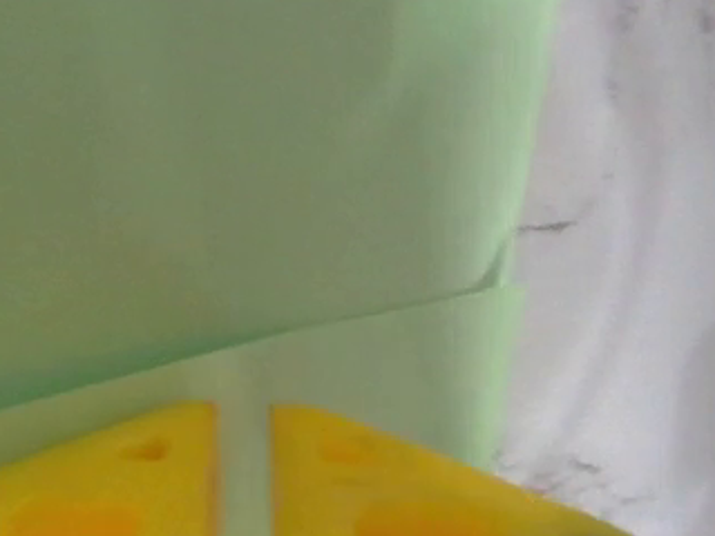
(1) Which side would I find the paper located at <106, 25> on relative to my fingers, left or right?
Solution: Left
